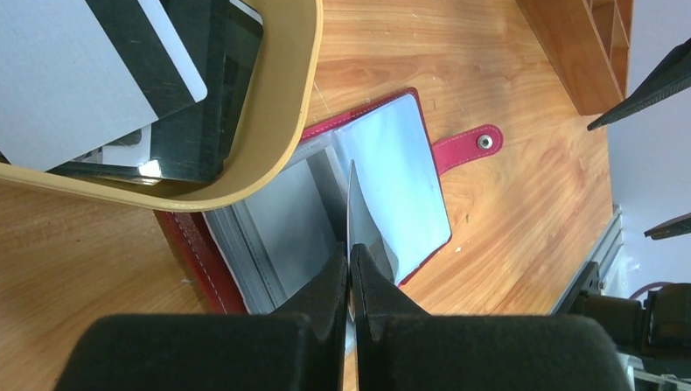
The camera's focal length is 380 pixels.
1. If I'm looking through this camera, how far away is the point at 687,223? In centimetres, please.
16.0 cm
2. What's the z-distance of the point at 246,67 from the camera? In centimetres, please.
13.6 cm
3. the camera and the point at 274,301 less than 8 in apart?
Yes
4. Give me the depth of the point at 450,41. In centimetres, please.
26.5 cm
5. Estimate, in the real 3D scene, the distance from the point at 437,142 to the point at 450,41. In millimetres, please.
76 mm
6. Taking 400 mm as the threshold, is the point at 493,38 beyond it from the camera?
No
